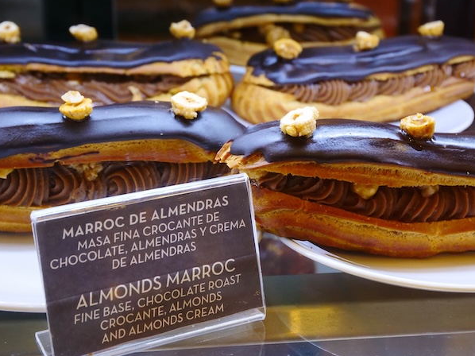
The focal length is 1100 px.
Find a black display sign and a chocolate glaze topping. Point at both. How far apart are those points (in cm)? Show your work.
Black display sign: at (147, 264), depth ≈ 37.3 cm
Chocolate glaze topping: at (412, 150), depth ≈ 41.2 cm
Gap across the image ≈ 10.3 cm
Depth gap = 41.2 - 37.3 = 3.9 cm
Total distance = √(gap across the image² + depth gap²) = √(10.3² + 3.9²) = 11.0 cm
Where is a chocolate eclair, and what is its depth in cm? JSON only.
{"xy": [412, 189], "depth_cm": 42.9}
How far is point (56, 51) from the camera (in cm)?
57.8
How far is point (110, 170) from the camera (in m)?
0.45
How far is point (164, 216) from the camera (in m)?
0.37
